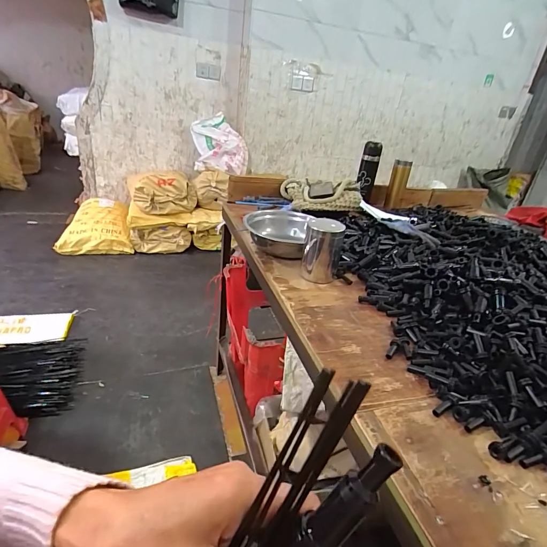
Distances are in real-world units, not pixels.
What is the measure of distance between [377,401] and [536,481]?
17.7cm

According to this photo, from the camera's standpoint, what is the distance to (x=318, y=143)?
2.550m

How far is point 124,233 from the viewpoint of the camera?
2.220 m

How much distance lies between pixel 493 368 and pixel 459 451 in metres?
0.143

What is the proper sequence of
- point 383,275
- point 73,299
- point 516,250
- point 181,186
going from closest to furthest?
1. point 383,275
2. point 516,250
3. point 73,299
4. point 181,186

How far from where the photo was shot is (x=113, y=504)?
0.645ft

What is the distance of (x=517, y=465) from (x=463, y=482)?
0.250 feet

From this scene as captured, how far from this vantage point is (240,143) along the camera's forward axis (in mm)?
2373

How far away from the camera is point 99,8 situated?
2041 millimetres

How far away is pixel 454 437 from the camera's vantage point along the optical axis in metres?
0.418

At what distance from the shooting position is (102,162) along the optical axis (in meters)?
2.450

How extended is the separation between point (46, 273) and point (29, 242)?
1.443ft

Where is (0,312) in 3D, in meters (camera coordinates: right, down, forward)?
(-1.230, 0.177, 1.565)

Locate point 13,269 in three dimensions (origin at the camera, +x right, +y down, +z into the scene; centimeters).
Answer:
(-138.6, -2.1, 185.2)

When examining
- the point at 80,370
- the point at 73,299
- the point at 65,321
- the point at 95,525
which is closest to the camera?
the point at 95,525

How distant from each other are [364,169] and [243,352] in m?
0.727

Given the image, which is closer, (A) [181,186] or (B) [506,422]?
(B) [506,422]

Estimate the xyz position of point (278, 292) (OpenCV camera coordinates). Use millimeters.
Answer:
(9, 37, 680)

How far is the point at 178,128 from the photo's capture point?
2519mm

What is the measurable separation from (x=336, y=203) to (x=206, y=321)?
0.970 metres

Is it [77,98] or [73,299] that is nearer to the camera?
[73,299]

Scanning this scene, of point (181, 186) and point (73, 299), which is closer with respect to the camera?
point (73, 299)

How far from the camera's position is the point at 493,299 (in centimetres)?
59.6
